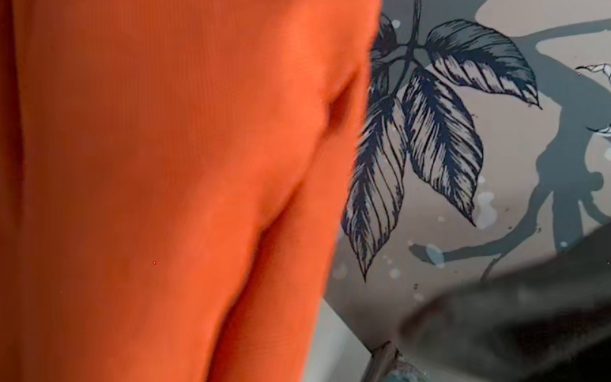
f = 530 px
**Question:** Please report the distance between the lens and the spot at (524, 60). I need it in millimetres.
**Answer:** About 644 mm from the camera.

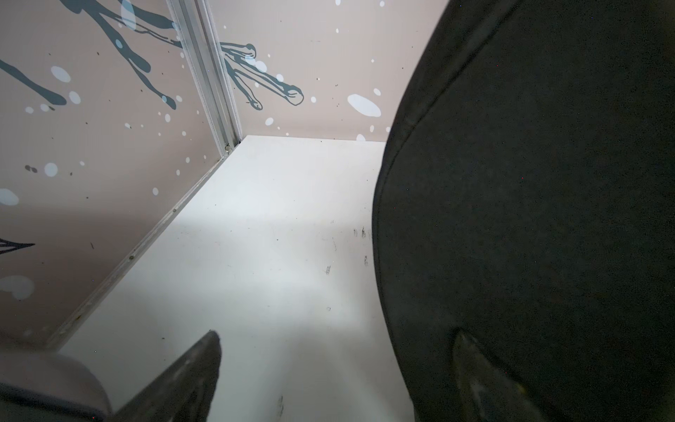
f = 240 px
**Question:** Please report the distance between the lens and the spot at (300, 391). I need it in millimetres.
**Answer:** About 166 mm from the camera.

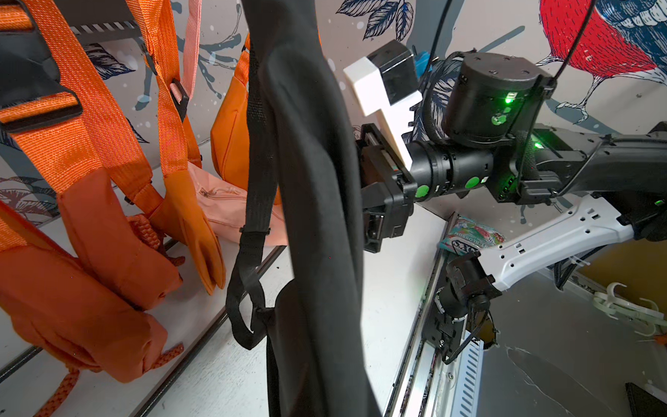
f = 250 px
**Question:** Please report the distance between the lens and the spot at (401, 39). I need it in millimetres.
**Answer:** About 584 mm from the camera.

